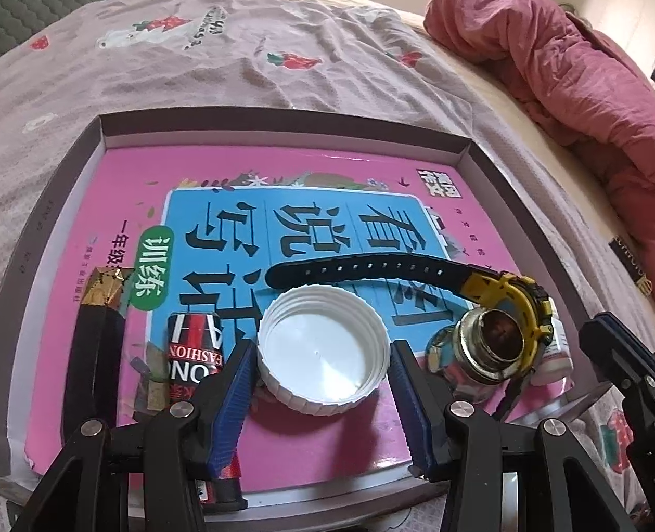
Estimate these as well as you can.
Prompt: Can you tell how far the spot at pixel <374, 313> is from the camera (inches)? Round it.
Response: The estimated depth of the spot at pixel <374, 313> from the camera is 5in.

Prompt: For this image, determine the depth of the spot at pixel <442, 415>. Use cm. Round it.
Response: The spot at pixel <442, 415> lies at roughly 8cm from the camera.

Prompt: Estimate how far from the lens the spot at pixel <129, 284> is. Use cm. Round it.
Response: The spot at pixel <129, 284> has a depth from the camera of 12cm.

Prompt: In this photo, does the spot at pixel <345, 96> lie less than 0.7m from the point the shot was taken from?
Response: Yep

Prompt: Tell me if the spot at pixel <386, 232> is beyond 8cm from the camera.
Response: Yep

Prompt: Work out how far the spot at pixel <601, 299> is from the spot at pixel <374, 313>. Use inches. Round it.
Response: distance from the spot at pixel <601, 299> to the spot at pixel <374, 313> is roughly 11in

